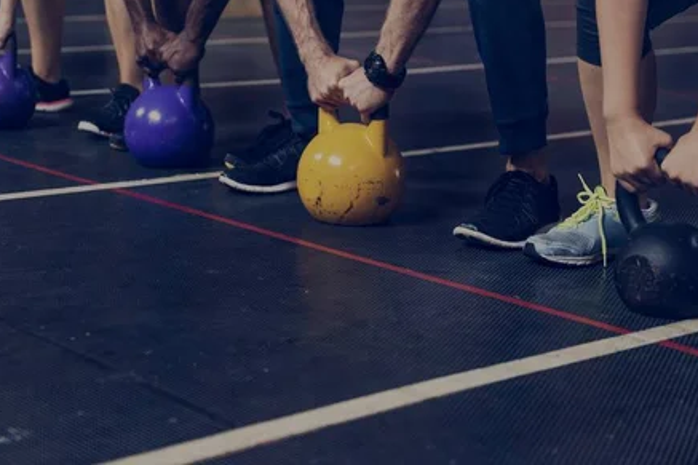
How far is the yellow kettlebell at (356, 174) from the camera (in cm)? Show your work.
Opposite edges: (327, 111), (328, 223)
Real span ≈ 25.4 cm
Span in the image = √((328 - 327)² + (223 - 111)²) = 112 px
Focal length ≈ 1430 px
Depth = focal length · real span / span in the image = 1430 · 25.4 / 112 = 324.3 cm
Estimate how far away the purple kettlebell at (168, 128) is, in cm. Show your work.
Opposite edges: (123, 127), (213, 127)
Real span ≈ 24.5 cm
Span in the image = 213 - 123 = 90 px
Depth = focal length · real span / span in the image = 1430 · 24.5 / 90 = 389.3 cm
